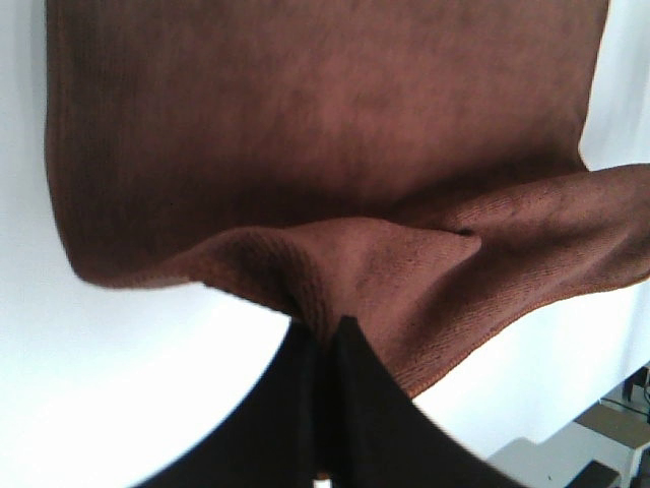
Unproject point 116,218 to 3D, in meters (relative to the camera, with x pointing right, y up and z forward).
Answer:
(-0.062, 0.001, 0.150)

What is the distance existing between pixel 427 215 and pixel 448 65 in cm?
7.0

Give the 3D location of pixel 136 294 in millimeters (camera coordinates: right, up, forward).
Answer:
(-62, -24, 167)

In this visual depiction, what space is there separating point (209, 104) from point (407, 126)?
9.8cm

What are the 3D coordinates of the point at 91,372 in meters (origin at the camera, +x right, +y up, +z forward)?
(-0.075, -0.049, 0.163)

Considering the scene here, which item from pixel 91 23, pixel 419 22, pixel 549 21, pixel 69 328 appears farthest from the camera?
pixel 549 21

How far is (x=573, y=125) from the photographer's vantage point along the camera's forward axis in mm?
325

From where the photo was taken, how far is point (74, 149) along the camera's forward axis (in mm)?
140

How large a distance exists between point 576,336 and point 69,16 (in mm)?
440

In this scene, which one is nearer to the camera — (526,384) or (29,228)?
(29,228)

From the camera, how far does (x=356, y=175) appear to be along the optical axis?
8.34 inches

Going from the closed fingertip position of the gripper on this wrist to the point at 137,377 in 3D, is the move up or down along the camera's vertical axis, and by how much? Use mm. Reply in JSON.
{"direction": "down", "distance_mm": 22}

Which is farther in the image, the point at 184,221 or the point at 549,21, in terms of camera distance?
the point at 549,21

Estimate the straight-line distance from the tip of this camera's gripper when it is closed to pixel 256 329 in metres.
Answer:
0.088

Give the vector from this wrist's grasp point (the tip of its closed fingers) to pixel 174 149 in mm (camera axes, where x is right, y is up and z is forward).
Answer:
(-47, 54, 37)

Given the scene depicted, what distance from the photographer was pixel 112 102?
0.143 m

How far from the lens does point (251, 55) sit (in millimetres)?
168

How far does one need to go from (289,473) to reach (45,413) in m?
0.129

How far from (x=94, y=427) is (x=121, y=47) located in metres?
0.122

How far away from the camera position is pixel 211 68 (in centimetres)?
16.0

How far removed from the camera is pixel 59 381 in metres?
0.157

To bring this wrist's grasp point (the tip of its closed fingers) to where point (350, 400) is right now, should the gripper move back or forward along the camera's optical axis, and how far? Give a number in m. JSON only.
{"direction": "back", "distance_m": 0.039}

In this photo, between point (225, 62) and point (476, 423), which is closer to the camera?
point (225, 62)

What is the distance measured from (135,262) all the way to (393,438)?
0.366 feet

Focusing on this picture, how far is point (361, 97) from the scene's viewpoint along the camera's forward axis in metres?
0.204

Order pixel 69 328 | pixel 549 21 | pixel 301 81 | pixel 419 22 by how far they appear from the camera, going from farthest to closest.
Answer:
pixel 549 21, pixel 419 22, pixel 301 81, pixel 69 328

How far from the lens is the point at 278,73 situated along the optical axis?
17.6 centimetres
